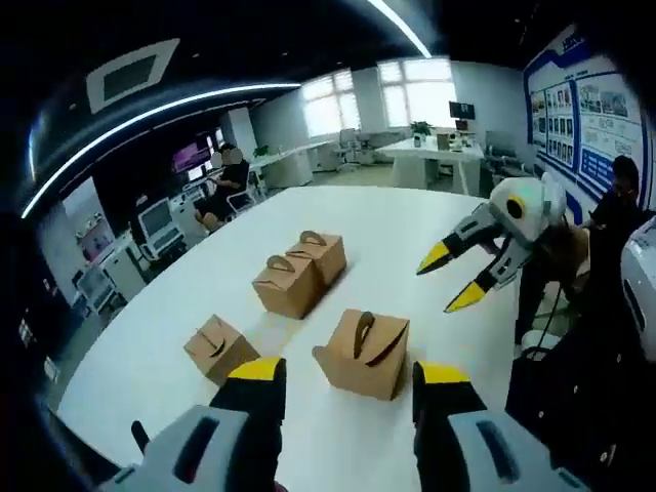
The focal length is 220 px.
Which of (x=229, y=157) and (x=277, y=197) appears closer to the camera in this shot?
(x=277, y=197)

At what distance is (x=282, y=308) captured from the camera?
0.415 metres

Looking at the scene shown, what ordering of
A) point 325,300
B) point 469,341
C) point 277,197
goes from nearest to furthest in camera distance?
point 469,341
point 325,300
point 277,197

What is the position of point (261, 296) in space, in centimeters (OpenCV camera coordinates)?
(-17.0, 7.1, 42.5)

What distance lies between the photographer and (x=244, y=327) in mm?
422

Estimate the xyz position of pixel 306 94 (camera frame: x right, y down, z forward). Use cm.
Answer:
(-89.1, -409.3, 405.3)

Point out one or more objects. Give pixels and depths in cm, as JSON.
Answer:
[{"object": "paper box", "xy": [363, 353], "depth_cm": 23.8}, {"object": "white worktop", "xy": [390, 231], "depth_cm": 63.8}]

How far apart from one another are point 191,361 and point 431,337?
493 millimetres

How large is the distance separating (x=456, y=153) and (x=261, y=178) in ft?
12.624

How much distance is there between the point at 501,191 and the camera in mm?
176

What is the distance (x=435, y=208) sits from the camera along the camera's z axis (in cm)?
72.4

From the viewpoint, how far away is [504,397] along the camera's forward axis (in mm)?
209

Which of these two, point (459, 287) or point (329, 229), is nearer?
point (459, 287)

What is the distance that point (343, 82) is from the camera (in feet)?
11.779

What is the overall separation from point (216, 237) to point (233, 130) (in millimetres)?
5297

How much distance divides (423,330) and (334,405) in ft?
0.645

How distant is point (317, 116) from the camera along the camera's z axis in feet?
14.272

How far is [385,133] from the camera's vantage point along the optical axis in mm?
4002
